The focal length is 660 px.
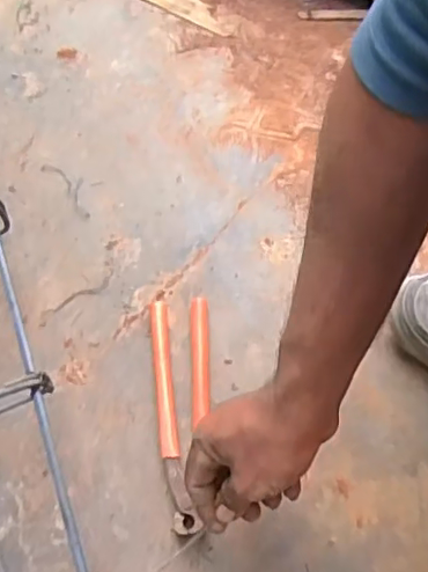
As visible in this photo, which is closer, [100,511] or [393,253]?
[393,253]

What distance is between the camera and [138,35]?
0.861m

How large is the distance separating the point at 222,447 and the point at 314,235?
0.582 feet

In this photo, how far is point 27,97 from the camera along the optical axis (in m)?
0.827

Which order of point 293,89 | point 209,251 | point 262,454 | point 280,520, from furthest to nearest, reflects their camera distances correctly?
point 293,89, point 209,251, point 280,520, point 262,454

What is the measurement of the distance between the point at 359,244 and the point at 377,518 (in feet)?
1.012

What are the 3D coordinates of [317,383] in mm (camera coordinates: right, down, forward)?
(71, 66, 455)

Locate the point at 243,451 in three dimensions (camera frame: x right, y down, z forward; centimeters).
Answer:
(2.2, 11.7, 48.2)

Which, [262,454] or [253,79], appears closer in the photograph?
[262,454]

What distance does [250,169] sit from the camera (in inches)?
30.03

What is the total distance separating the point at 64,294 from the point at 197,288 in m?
0.142

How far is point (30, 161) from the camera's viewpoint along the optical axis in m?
0.784

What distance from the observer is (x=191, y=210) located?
740 millimetres

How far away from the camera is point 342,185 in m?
0.400

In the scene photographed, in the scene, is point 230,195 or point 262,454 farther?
point 230,195

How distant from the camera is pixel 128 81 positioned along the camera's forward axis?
82.8cm

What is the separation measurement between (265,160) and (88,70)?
26.9 centimetres

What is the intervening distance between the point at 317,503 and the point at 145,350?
223 mm

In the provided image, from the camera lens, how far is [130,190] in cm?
75.8

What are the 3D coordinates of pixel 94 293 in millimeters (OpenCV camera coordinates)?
(-127, 6, 711)

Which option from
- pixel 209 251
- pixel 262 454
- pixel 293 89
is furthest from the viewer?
pixel 293 89

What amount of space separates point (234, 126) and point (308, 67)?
0.135 meters

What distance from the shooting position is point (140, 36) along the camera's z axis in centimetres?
85.9
